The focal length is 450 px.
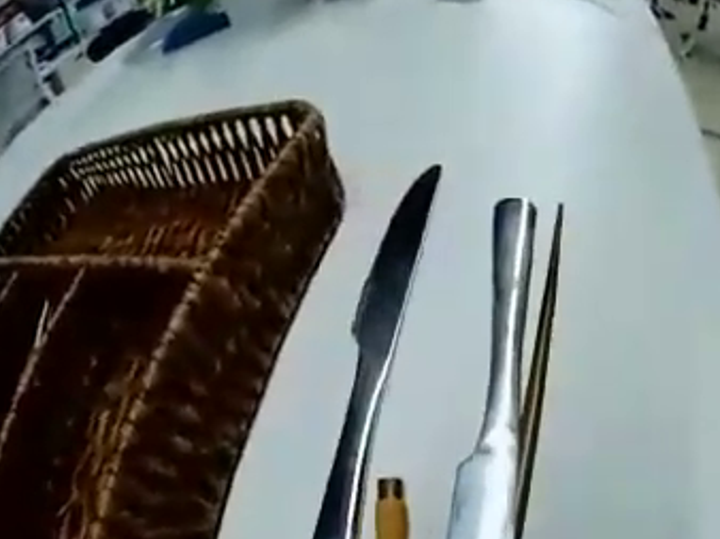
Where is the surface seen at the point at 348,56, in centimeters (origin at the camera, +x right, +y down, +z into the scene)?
(-2.1, -19.1, 37.5)

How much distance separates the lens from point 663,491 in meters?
0.10

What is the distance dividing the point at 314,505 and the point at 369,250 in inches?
4.28

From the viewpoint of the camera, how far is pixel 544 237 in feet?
0.59

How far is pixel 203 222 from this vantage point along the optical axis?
23.7 cm

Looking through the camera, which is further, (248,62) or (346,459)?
(248,62)

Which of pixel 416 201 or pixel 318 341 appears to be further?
pixel 416 201

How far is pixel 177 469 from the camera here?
0.12 m

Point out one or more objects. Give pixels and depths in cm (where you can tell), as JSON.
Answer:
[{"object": "white bench", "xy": [627, 233], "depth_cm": 17.2}, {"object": "wicker tray", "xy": [94, 422]}, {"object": "metal utensil handle", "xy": [495, 422], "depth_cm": 12.9}, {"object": "knife", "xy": [373, 380], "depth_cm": 15.5}]

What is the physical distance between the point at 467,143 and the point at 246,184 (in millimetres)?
123

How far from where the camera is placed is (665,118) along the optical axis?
9.07 inches

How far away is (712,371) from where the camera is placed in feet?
0.40

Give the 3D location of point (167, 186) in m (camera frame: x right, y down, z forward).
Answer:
(-0.128, -0.058, 0.274)

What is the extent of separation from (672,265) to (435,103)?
0.596 ft

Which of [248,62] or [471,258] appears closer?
[471,258]

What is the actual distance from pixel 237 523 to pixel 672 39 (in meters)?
2.90

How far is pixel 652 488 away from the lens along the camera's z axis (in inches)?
4.06

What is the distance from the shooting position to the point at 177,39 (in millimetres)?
631
